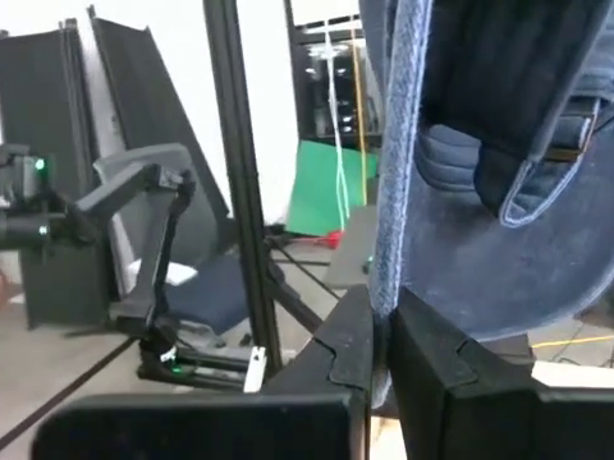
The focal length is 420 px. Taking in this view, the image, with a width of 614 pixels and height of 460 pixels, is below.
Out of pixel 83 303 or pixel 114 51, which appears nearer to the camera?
pixel 114 51

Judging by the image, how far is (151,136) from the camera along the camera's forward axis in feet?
8.055

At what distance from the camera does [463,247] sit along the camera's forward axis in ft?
0.516

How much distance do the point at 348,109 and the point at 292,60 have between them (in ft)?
2.187

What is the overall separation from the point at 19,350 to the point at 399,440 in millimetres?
2832

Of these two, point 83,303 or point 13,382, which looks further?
point 83,303

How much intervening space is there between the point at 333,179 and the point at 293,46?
1293mm

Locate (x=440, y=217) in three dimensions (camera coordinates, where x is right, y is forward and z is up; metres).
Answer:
(0.052, 0.155, 0.005)

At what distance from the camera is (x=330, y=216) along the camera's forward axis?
352.4 centimetres

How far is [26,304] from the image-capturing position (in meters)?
2.889

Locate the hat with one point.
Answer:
(527, 166)

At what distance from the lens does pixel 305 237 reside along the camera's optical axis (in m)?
3.565

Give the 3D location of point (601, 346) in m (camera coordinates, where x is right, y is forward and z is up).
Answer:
(1.473, 1.934, -0.586)

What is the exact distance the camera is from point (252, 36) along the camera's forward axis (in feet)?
10.953

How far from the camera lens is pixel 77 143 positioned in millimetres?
2389

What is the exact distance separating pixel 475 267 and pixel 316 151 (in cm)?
338.6

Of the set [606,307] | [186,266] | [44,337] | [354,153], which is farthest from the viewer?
[354,153]

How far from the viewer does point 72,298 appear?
9.213 ft
